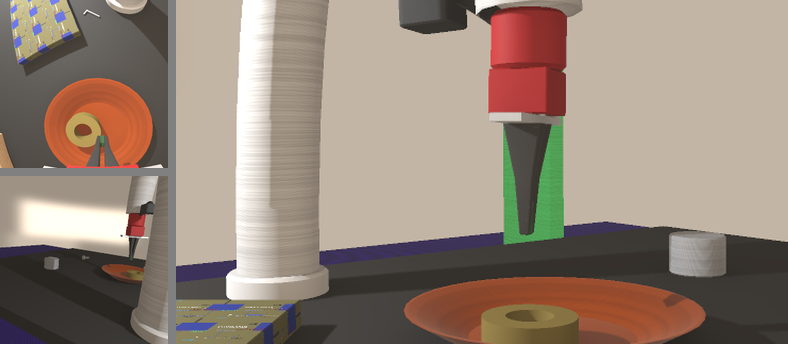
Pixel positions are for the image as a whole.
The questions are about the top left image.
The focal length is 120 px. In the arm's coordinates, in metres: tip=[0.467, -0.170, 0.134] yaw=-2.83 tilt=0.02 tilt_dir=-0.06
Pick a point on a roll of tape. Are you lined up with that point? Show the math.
Roll of tape: pixel (78, 137)
Going straight down, the gripper lands at: (102, 121)
Offset right in the picture ~ -0.044 m
Offset up in the picture ~ -0.027 m
Picture right, in the arm's axes = (cos(yaw), sin(yaw)) = (cos(-2.83), sin(-2.83)) = (-0.952, -0.307)
Picture up, in the arm's axes = (-sin(yaw), cos(yaw)) = (0.307, -0.952)
Move = offset right * picture right + offset up * picture up = -0.044 * (-0.952, -0.307) + (-0.027) * (0.307, -0.952) = (0.034, 0.039) m
Target = tip + move = (0.467, -0.170) + (0.034, 0.039) = (0.501, -0.131) m
Distance to move = sqrt(0.034**2 + 0.039**2) = 0.052 m
Lined up (within 0.02 m)? 0.052 >= 0.02, so no
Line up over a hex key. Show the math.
Hex key: pixel (92, 13)
Going straight down, the gripper lands at: (102, 121)
Offset right in the picture ~ -0.020 m
Offset up in the picture ~ 0.213 m
Picture right, in the arm's axes = (cos(yaw), sin(yaw)) = (cos(-2.83), sin(-2.83)) = (-0.952, -0.307)
Picture up, in the arm's axes = (-sin(yaw), cos(yaw)) = (0.307, -0.952)
Move = offset right * picture right + offset up * picture up = -0.020 * (-0.952, -0.307) + 0.213 * (0.307, -0.952) = (0.084, -0.197) m
Target = tip + move = (0.467, -0.170) + (0.084, -0.197) = (0.551, -0.367) m
Distance to move = sqrt(0.084**2 + (-0.197)**2) = 0.214 m
Already lined up (within 0.02 m)? 0.214 >= 0.02, so no
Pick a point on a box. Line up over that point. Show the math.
Box: pixel (40, 26)
Going straight down, the gripper lands at: (102, 121)
Offset right in the picture ~ -0.121 m
Offset up in the picture ~ 0.185 m
Picture right, in the arm's axes = (cos(yaw), sin(yaw)) = (cos(-2.83), sin(-2.83)) = (-0.952, -0.307)
Picture up, in the arm's axes = (-sin(yaw), cos(yaw)) = (0.307, -0.952)
Move = offset right * picture right + offset up * picture up = -0.121 * (-0.952, -0.307) + 0.185 * (0.307, -0.952) = (0.172, -0.139) m
Target = tip + move = (0.467, -0.170) + (0.172, -0.139) = (0.639, -0.309) m
Distance to move = sqrt(0.172**2 + (-0.139)**2) = 0.221 m
Already lined up (within 0.02 m)? 0.221 >= 0.02, so no
